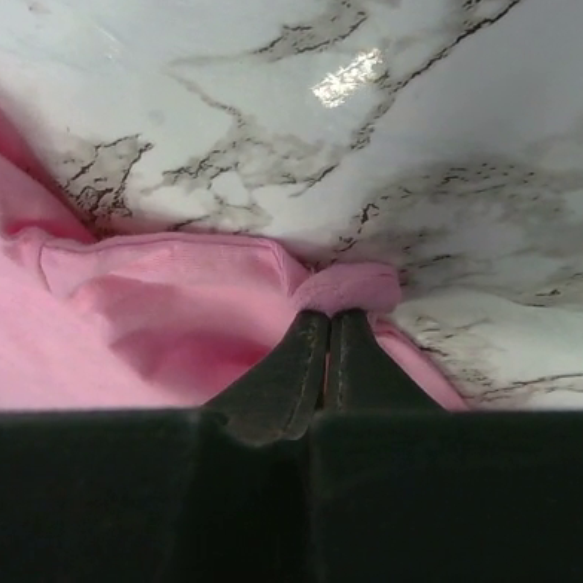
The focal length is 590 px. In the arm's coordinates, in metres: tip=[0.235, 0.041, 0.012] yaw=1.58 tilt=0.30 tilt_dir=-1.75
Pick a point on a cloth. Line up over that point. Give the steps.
Cloth: at (9, 311)
Spot straight below the gripper: (336, 303)
Gap right in the picture ≈ -0.126 m
Gap up in the picture ≈ -0.050 m
Picture right, in the arm's axes = (cos(yaw), sin(yaw)) = (cos(1.58), sin(1.58)) = (-0.009, 1.000)
Picture up, in the arm's axes = (-sin(yaw), cos(yaw)) = (-1.000, -0.009)
Move = gap right · picture right + gap up · picture up = -0.126 · (-0.009, 1.000) + (-0.050) · (-1.000, -0.009) = (0.051, -0.126) m
New position = tip + move = (0.235, 0.041) + (0.051, -0.126) = (0.286, -0.085) m
Length of the move = √(0.051² + (-0.126)²) = 0.136 m
Lined up already (within 0.02 m)? 0.136 ≥ 0.02, so no
